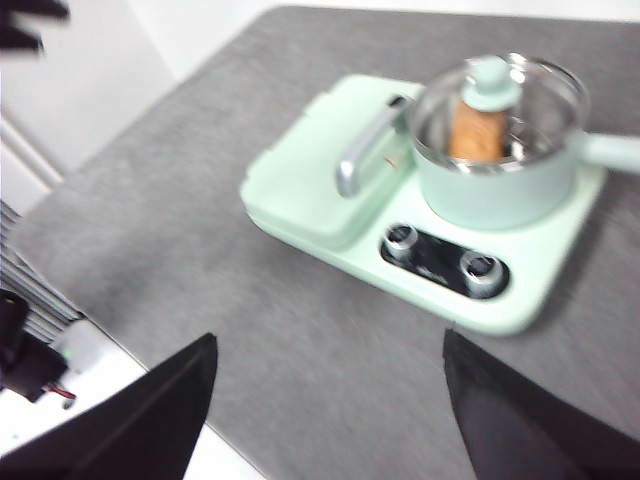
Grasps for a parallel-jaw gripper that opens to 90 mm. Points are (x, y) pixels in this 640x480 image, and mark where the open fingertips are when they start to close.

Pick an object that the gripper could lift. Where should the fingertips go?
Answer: [[379, 225], [426, 267]]

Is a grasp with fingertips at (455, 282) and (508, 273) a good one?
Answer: Yes

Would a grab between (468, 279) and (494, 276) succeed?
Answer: No

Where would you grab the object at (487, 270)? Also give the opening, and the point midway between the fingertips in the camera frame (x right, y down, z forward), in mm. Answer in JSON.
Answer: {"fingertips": [[450, 275], [513, 274]], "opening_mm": 54, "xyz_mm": [140, 34, 414]}

